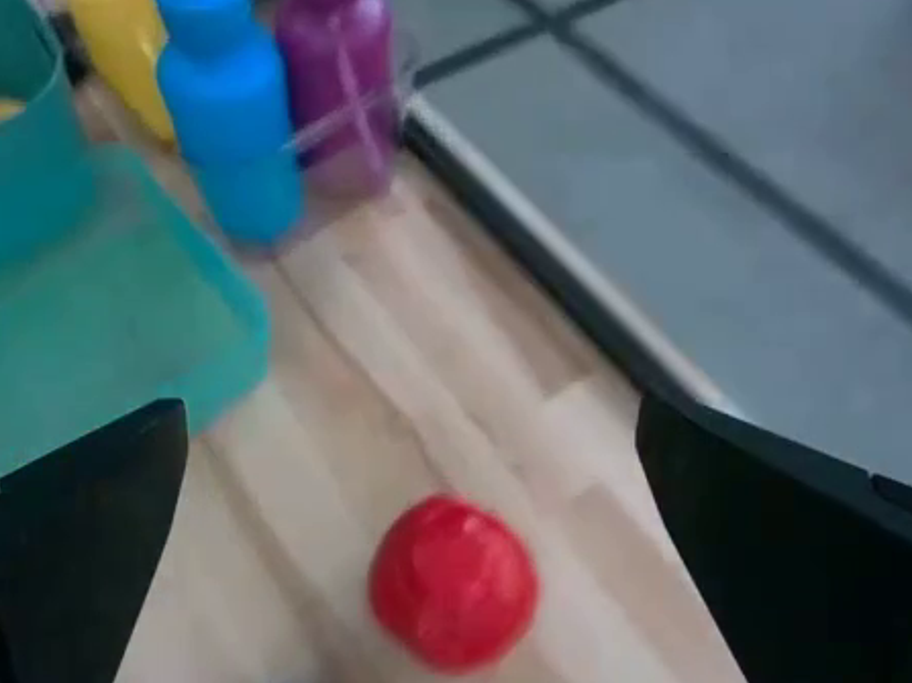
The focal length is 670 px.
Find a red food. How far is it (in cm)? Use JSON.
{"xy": [453, 575], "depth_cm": 28.5}
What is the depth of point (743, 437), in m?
0.086
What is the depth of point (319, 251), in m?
0.471
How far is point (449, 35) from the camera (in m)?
1.855
